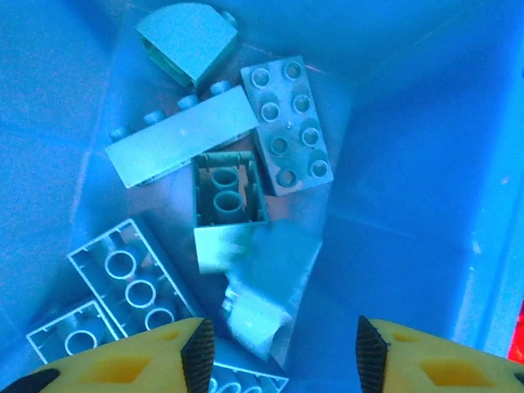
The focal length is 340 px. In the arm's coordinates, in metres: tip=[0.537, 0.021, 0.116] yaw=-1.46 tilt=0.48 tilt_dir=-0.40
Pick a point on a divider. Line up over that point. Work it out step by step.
Divider: at (517, 219)
Going straight down, the gripper lands at: (259, 292)
Gap right in the image ≈ 0.060 m
Gap up in the image ≈ 0.032 m
Image right, in the arm's axes = (cos(yaw), sin(yaw)) = (cos(-1.46), sin(-1.46)) = (0.111, -0.994)
Image up, in the arm's axes = (-sin(yaw), cos(yaw)) = (0.994, 0.111)
Move = gap right · image right + gap up · image up = 0.060 · (0.111, -0.994) + 0.032 · (0.994, 0.111) = (0.038, -0.056) m
Goal = tip + move = (0.537, 0.021) + (0.038, -0.056) = (0.575, -0.035) m
Length of the move = √(0.038² + (-0.056)²) = 0.068 m
Lined up to begin with (within 0.02 m)? 0.068 ≥ 0.02, so no
